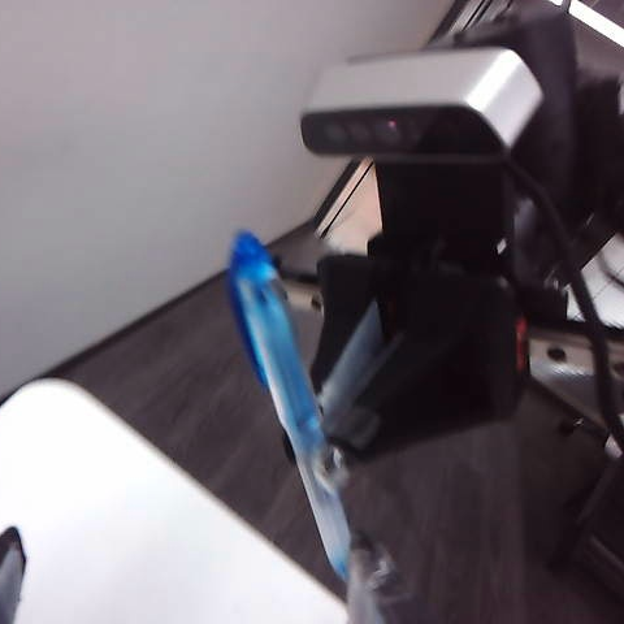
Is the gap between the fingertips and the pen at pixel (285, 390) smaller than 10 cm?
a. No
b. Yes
b

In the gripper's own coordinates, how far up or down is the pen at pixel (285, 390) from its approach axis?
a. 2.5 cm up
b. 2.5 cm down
b

